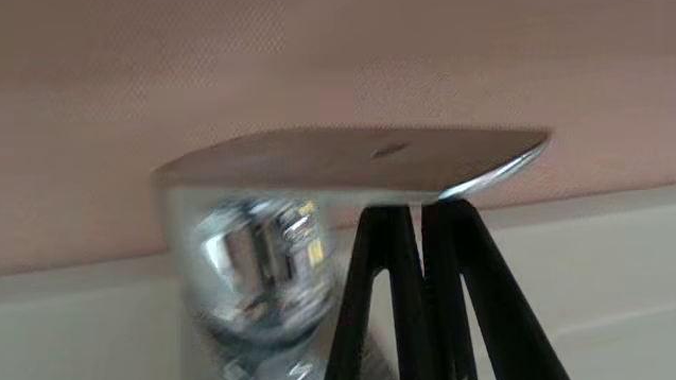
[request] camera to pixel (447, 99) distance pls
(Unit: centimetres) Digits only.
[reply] 28.5
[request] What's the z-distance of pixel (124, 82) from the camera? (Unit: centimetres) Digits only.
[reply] 23.9
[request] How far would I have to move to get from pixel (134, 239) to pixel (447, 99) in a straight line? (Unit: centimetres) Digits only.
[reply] 13.8
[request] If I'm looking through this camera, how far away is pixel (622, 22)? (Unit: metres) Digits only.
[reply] 0.290
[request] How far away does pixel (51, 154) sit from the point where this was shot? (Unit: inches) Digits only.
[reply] 9.7
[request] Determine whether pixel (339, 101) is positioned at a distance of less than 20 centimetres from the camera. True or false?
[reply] false
